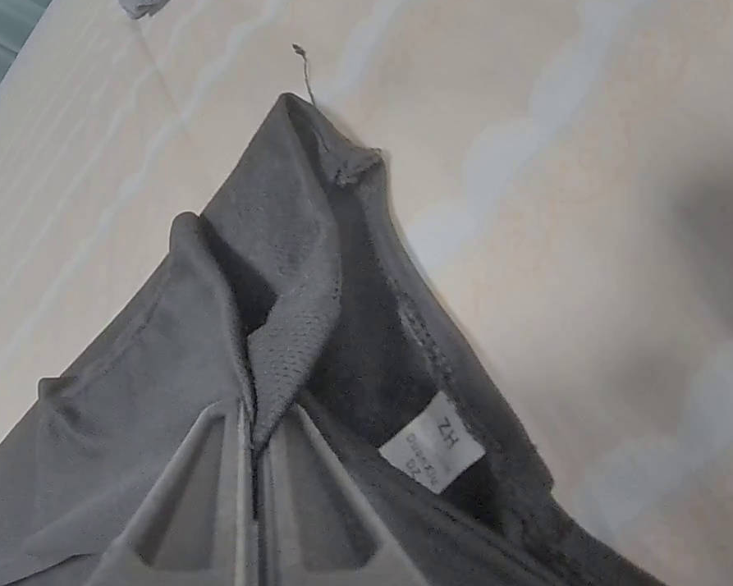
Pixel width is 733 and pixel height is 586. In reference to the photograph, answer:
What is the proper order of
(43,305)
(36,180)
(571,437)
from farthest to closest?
(36,180), (43,305), (571,437)

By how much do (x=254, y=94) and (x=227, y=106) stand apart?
18 mm

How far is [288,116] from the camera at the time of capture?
5.23 inches

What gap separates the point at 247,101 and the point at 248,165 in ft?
0.171

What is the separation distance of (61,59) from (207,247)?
0.530m

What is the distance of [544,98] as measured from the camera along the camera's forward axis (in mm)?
107

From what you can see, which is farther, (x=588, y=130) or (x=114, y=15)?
(x=114, y=15)

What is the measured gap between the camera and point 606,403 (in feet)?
0.300

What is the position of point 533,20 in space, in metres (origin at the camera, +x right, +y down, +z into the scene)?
(0.054, -0.076, 0.110)

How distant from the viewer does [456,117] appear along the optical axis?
0.120 metres

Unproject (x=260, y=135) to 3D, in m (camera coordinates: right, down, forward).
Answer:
(-0.036, -0.055, 0.138)

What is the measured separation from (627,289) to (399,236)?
0.194 ft

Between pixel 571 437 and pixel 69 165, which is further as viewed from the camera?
pixel 69 165

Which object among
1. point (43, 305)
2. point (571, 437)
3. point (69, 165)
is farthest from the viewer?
point (69, 165)

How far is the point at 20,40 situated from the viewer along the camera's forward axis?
0.987 metres

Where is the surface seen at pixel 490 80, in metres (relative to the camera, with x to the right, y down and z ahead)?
(0.039, -0.059, 0.116)

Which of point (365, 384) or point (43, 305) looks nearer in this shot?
point (365, 384)

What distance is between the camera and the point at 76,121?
0.295 m

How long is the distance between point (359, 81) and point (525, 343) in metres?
0.101

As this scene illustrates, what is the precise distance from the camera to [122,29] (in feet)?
0.959

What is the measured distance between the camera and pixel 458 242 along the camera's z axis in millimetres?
114

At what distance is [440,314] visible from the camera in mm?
111

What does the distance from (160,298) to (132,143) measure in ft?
0.427
